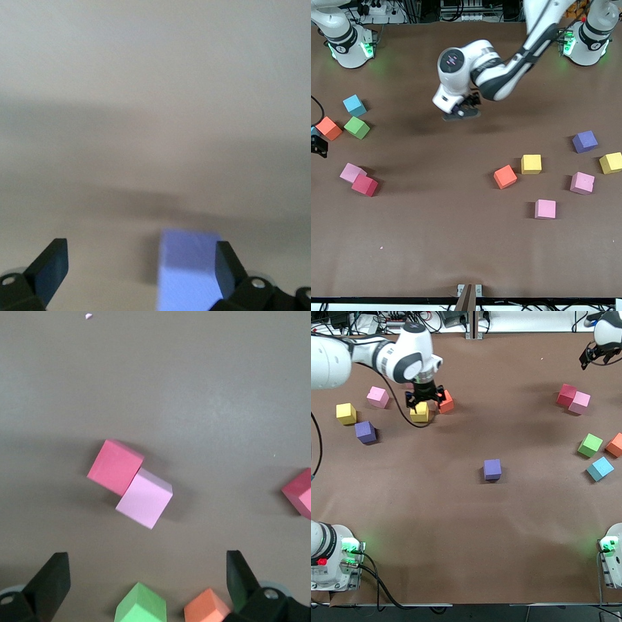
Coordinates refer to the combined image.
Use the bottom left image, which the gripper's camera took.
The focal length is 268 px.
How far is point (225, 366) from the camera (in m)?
0.418
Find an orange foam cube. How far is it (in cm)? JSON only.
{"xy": [207, 606], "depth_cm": 41.7}
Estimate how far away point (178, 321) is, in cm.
41.0
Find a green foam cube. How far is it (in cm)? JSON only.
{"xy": [140, 605], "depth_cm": 40.1}
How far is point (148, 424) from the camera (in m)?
0.426
